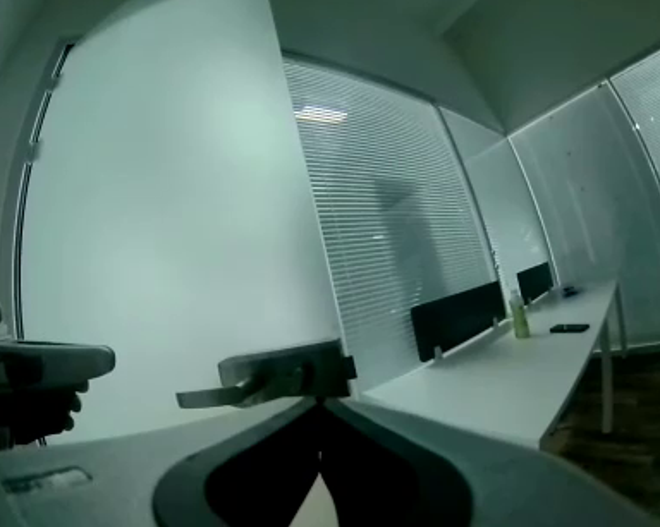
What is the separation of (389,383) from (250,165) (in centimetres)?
92.3

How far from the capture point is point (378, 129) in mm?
1223

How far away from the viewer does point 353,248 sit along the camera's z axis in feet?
3.20

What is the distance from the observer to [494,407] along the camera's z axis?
516 mm

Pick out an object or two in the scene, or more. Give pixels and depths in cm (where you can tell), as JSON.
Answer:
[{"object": "door handle", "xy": [265, 378], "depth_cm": 29.8}, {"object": "frosted glass door", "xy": [167, 206]}]

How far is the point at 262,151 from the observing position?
878 millimetres

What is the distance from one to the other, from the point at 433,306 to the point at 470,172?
1063 mm

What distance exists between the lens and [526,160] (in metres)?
2.11

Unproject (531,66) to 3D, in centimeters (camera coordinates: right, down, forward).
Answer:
(195.6, -189.8, 177.1)

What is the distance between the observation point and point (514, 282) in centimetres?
153.1

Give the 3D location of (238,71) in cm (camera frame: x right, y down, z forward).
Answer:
(-37.9, -80.6, 90.1)

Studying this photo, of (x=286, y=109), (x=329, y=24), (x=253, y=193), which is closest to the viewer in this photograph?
(x=253, y=193)

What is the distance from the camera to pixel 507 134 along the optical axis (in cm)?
217.8

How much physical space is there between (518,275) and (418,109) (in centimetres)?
126.6

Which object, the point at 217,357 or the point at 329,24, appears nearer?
the point at 217,357

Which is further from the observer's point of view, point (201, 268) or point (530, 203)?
point (530, 203)

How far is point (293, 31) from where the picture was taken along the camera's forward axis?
1.08 meters

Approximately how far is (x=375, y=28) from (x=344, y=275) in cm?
189.3
